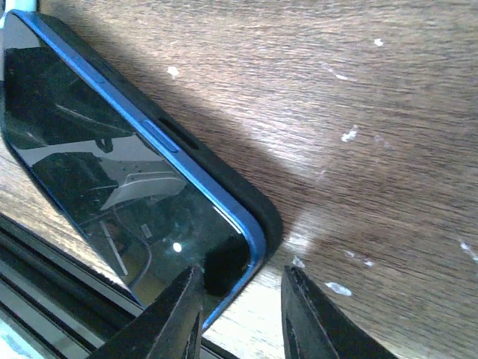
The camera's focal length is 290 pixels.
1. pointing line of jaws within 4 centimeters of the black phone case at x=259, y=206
Yes.
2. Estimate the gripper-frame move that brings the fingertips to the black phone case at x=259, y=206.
Right 0.6 centimeters, up 2.3 centimeters and forward 1.2 centimeters.
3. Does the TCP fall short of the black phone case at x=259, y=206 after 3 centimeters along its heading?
No.
